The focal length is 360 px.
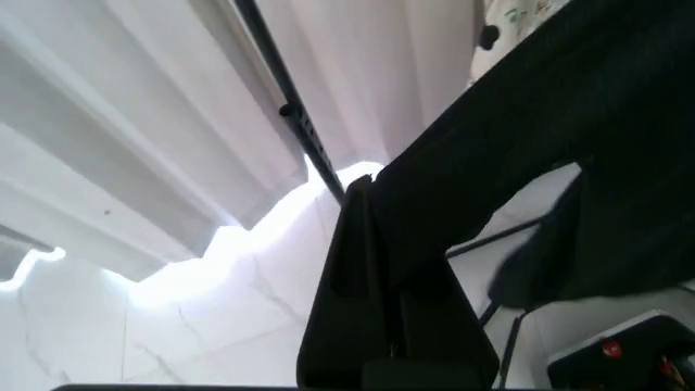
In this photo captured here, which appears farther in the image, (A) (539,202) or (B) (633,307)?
(A) (539,202)

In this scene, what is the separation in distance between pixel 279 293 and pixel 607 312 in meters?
0.889

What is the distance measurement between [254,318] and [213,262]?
263 millimetres

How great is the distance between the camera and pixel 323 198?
1.275 m

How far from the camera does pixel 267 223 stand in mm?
1285

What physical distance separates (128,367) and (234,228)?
1.865ft

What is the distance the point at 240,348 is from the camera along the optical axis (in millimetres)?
1137

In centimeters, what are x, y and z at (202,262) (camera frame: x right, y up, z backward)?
(-50.8, -23.4, -128.1)

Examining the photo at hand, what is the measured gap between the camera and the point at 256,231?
1.282 metres

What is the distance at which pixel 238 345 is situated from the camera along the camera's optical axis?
1.142 metres

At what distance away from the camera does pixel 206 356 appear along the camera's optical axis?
3.764ft

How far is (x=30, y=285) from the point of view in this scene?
138.1cm

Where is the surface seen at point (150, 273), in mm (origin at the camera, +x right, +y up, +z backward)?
(-711, -279, -1303)

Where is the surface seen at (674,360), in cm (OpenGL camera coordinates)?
(64.7, -31.7, -68.8)

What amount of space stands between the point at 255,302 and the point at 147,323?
0.403 meters

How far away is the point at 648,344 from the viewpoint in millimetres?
686

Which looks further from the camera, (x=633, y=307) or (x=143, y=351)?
(x=143, y=351)

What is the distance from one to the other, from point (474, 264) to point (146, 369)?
1.111m

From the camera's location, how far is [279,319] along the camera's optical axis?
114.9cm

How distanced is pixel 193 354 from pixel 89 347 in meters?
0.409
